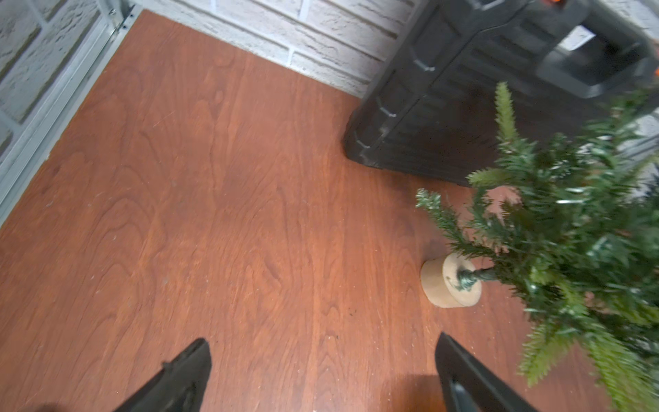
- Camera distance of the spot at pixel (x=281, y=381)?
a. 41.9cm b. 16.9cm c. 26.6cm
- c
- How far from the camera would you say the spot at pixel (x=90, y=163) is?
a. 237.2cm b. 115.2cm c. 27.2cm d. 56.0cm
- c
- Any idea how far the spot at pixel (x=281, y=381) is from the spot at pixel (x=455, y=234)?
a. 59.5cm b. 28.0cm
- b
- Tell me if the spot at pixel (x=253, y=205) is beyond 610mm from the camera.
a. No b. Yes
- a
